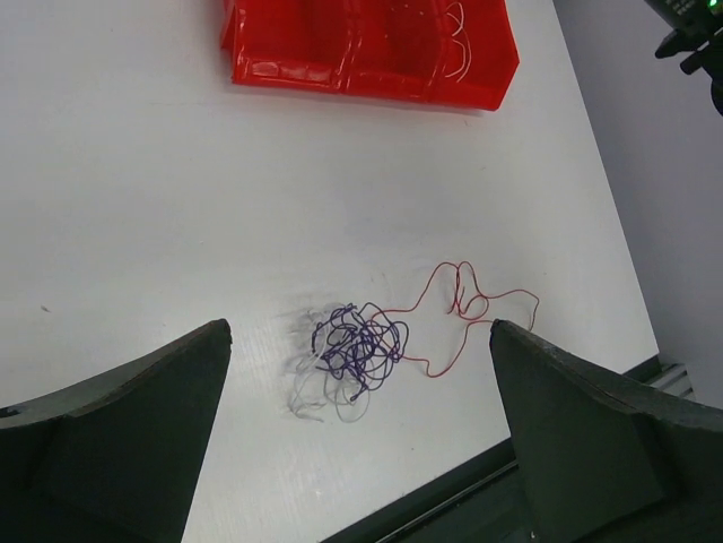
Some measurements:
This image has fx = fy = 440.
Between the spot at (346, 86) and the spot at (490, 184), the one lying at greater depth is the spot at (490, 184).
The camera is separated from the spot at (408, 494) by 47.5 centimetres.
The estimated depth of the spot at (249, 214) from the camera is 44.5 centimetres.
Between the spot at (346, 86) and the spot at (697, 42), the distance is 32.0 centimetres.
